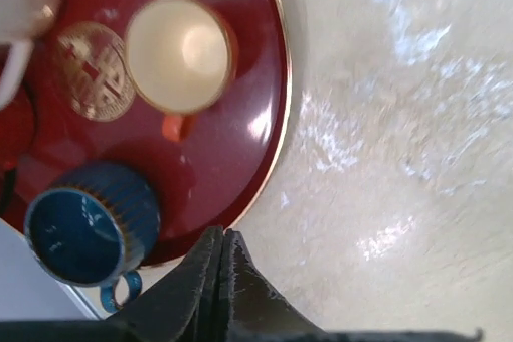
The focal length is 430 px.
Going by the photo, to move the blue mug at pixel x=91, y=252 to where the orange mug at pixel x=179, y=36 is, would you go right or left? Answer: Right
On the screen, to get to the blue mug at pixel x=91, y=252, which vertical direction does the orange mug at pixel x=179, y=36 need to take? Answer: Down
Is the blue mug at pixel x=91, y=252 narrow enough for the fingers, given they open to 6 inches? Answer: Yep
